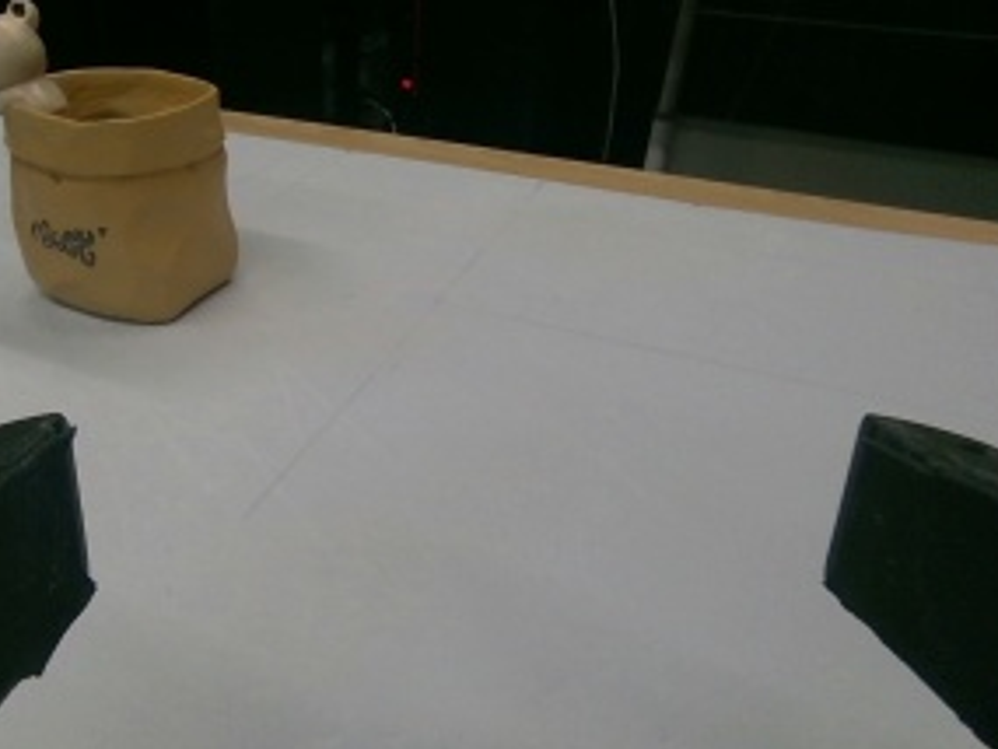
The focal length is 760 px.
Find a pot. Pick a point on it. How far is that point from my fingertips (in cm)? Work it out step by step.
Where the fingertips would meet: pixel (451, 463), depth ≈ 11.2 cm
Pot: pixel (120, 194), depth ≈ 25.9 cm
Ahead = object depth - fingertip depth = 25.9 - 11.2 = 14.7 cm
Right of the fingertips ≈ -10.1 cm
Down from the fingertips ≈ -8.3 cm
Straight-line distance = √(ahead² + right² + down²) = √(14.7² + (-10.1)² + (-8.3)²) = 19.7 cm
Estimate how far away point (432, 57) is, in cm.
187.9
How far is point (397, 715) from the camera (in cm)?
16.0
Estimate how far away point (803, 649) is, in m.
0.173
